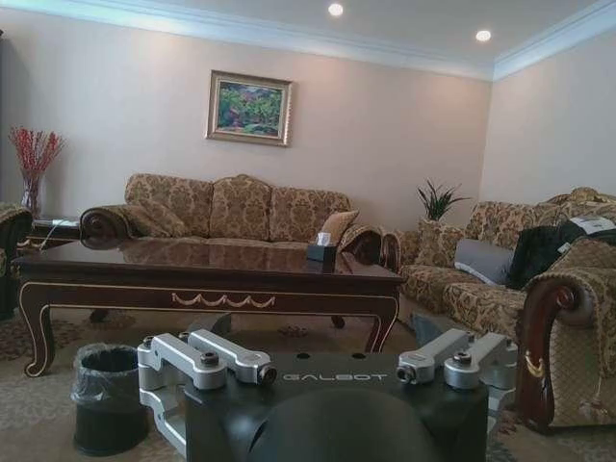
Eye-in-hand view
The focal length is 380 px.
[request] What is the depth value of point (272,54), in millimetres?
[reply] ~3647 millimetres
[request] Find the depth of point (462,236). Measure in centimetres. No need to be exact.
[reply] ~267 centimetres
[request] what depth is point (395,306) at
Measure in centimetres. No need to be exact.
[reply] ~182 centimetres
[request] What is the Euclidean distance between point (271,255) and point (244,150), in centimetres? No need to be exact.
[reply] ~183 centimetres
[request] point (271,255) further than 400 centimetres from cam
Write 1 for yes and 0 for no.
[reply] 0
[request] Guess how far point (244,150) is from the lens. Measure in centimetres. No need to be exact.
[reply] ~368 centimetres
